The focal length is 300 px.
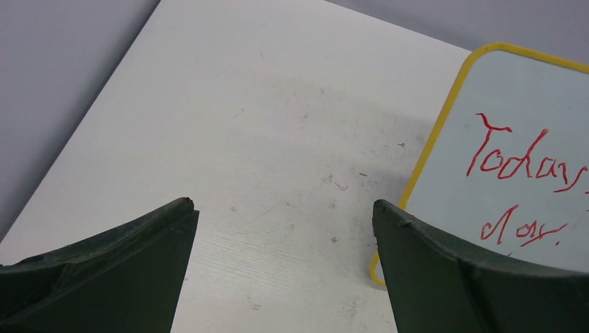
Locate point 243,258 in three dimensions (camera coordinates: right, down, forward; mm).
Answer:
(-60, 107, 364)

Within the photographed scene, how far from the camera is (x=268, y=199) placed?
1.314 ft

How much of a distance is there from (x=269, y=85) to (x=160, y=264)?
1.334ft

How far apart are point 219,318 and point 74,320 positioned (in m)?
0.298

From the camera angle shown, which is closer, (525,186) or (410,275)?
(410,275)

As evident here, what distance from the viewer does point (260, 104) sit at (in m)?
0.461

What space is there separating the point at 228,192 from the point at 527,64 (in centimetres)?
33.8

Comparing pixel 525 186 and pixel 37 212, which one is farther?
pixel 37 212

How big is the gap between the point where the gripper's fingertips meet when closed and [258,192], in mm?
257

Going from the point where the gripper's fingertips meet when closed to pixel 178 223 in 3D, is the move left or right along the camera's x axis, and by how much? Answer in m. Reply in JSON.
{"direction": "left", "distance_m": 0.043}

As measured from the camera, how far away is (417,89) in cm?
53.6

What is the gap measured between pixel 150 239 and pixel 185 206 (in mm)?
33

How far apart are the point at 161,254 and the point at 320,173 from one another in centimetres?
33.4

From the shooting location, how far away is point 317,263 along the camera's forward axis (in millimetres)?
378

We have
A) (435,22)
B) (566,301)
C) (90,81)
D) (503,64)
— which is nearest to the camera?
(566,301)

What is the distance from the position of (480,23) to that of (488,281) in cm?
68.2

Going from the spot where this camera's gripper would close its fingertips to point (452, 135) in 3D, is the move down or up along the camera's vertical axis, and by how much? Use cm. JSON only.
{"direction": "up", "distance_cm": 4.9}

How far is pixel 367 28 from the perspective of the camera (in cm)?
58.0

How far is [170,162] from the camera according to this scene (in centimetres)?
39.7

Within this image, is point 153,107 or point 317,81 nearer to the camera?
point 153,107

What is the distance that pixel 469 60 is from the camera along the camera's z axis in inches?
9.81

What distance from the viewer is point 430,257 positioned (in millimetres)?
84

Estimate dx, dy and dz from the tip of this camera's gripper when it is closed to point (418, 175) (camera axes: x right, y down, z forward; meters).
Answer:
(0.129, -0.011, 0.147)

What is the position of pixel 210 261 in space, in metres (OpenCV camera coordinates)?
(-0.097, 0.109, 0.355)

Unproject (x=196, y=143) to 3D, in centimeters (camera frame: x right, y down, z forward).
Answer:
(-13.3, -3.7, 41.5)

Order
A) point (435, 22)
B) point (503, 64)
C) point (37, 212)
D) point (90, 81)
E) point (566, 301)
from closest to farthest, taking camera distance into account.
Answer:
point (566, 301) < point (503, 64) < point (37, 212) < point (90, 81) < point (435, 22)

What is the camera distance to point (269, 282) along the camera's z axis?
14.10 inches
